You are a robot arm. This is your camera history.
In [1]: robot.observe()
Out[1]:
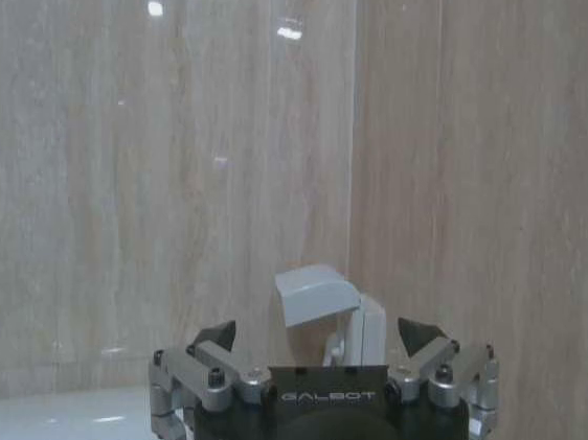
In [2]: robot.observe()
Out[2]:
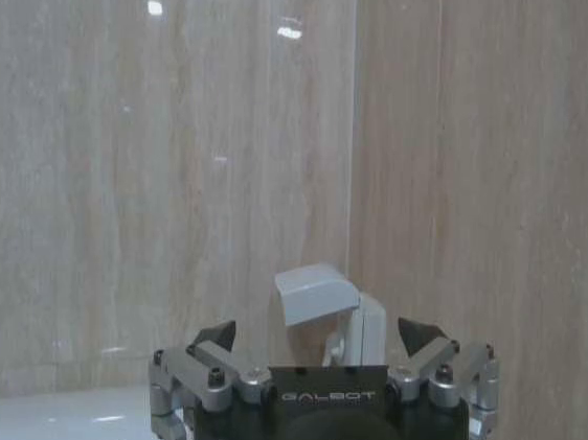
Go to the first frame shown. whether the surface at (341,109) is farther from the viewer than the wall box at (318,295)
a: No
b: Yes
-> b: Yes
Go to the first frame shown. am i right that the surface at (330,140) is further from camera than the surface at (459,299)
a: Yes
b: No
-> a: Yes
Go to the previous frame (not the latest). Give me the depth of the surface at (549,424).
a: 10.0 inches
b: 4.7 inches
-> a: 10.0 inches
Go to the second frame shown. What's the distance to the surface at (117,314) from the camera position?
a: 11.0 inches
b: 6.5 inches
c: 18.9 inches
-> c: 18.9 inches
